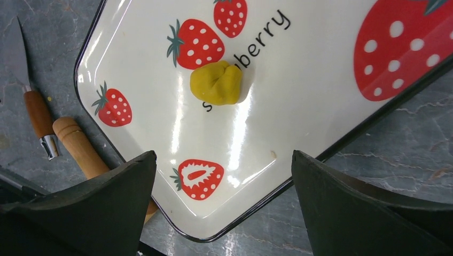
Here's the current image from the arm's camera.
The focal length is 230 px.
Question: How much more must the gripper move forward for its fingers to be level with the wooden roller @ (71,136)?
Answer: ~10.3 cm

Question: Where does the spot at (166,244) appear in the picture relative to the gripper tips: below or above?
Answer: below

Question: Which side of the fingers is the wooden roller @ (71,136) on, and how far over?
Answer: left: 20.3 cm

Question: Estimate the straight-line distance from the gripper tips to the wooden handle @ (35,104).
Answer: ~34.1 cm

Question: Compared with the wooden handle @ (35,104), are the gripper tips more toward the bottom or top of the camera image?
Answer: bottom

